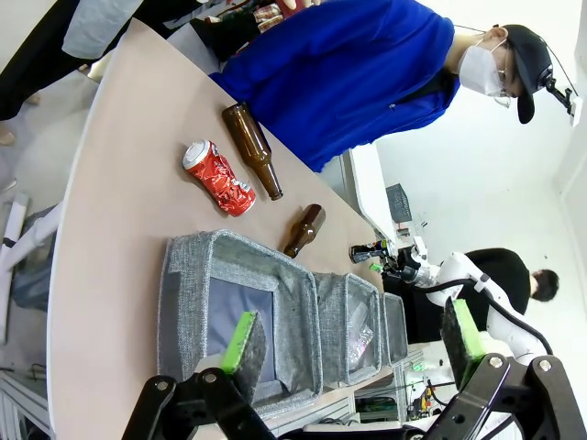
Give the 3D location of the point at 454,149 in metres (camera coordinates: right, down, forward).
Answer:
(1.579, -0.736, 2.951)

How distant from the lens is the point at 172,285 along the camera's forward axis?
36.0cm

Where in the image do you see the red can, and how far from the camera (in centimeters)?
(219, 177), 46.6 centimeters

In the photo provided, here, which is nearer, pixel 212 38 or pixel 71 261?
pixel 71 261

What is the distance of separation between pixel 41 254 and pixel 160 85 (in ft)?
2.36

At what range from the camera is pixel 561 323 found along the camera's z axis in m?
2.45

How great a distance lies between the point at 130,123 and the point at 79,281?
0.703ft

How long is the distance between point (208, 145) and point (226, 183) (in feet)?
0.21

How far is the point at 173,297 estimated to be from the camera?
0.35 metres

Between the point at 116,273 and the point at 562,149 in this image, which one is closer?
the point at 116,273

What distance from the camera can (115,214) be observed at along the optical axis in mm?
338

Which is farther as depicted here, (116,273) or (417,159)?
(417,159)

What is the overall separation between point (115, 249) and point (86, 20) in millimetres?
410

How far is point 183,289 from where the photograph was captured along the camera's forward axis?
35.0 centimetres

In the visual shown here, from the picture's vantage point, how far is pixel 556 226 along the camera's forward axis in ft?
9.11

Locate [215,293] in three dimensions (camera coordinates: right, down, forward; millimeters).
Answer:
(-109, 96, 448)

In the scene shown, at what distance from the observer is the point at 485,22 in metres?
2.15

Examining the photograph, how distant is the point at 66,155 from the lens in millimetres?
1089
